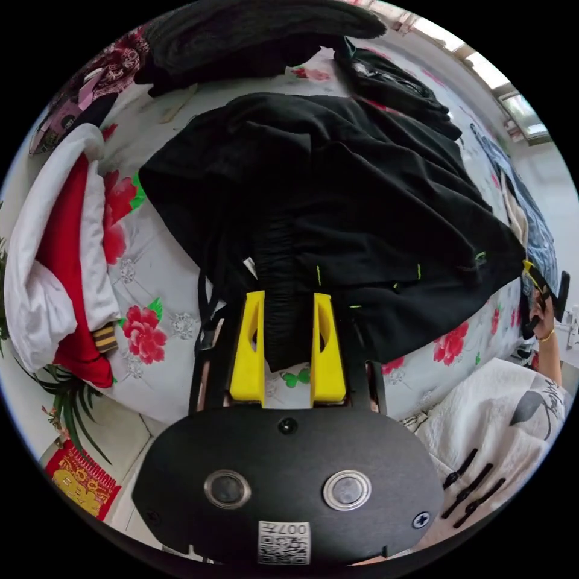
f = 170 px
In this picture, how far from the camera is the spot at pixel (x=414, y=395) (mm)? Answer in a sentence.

The spot at pixel (x=414, y=395) is at a depth of 206 mm.

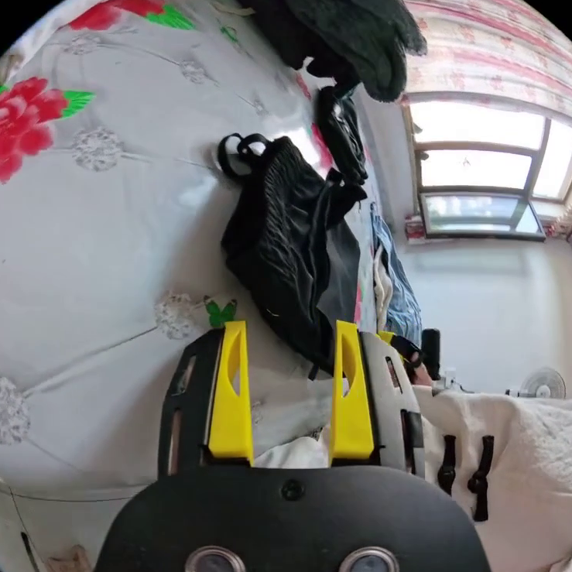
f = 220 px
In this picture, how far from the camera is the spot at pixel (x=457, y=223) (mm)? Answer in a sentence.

The spot at pixel (x=457, y=223) is at a depth of 1791 mm.

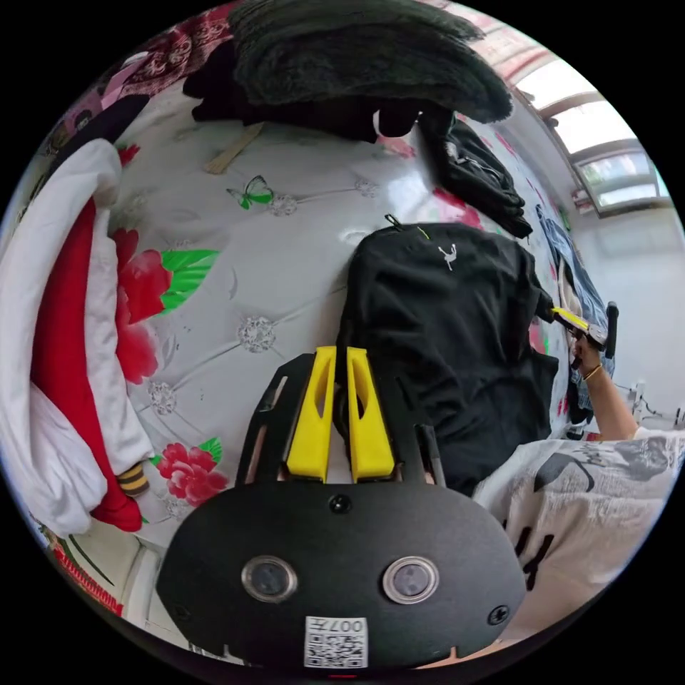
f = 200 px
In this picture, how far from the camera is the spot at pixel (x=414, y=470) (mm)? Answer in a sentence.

The spot at pixel (x=414, y=470) is at a depth of 59 mm.

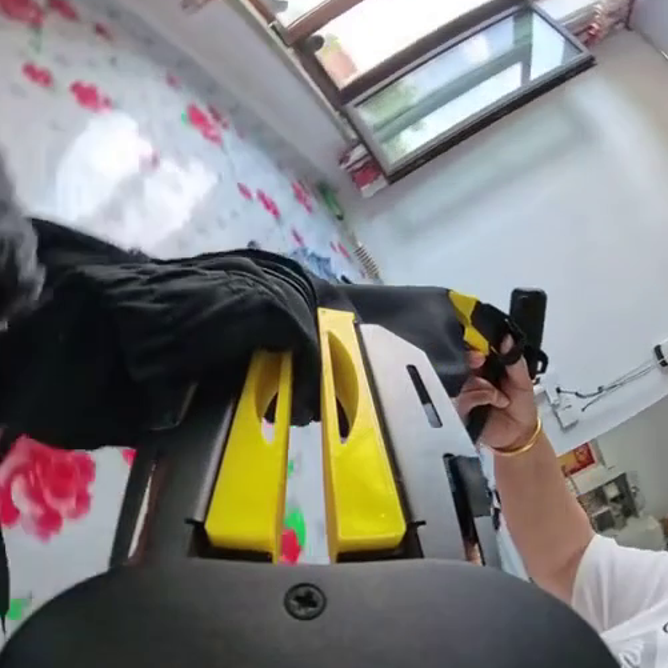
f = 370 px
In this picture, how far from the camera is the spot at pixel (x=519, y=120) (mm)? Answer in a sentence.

The spot at pixel (x=519, y=120) is at a depth of 1742 mm.

